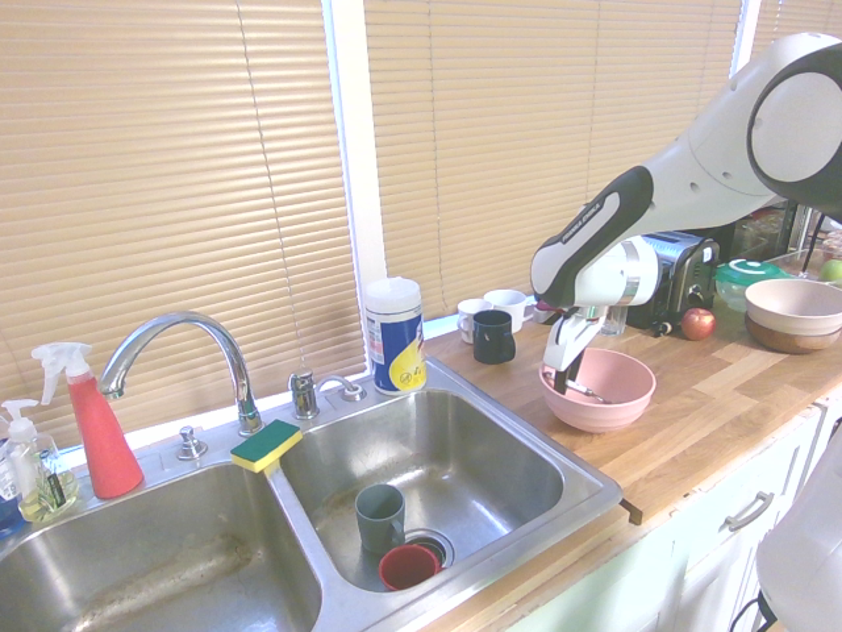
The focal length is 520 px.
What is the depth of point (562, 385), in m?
0.905
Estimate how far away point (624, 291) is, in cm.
71.3
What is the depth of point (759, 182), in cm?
47.9
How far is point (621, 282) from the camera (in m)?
0.704
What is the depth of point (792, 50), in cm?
42.2
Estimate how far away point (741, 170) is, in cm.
47.5
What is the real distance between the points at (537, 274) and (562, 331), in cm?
13.0
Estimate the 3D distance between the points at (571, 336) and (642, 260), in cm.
16.2
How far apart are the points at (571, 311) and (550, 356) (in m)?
0.078
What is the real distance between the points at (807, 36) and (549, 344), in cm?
49.3
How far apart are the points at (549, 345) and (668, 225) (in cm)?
30.5
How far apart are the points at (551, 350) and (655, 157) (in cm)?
35.0
